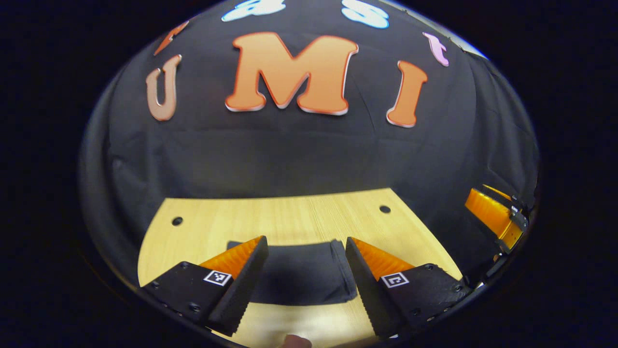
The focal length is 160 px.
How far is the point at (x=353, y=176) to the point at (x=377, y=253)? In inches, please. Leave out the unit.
24
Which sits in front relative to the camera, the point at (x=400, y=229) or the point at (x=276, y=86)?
point at (x=276, y=86)
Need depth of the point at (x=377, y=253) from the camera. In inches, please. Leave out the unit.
4
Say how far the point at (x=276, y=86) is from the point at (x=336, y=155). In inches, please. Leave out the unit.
14
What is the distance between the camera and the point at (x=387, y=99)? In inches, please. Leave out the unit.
17
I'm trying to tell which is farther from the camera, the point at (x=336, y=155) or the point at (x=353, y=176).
point at (x=353, y=176)
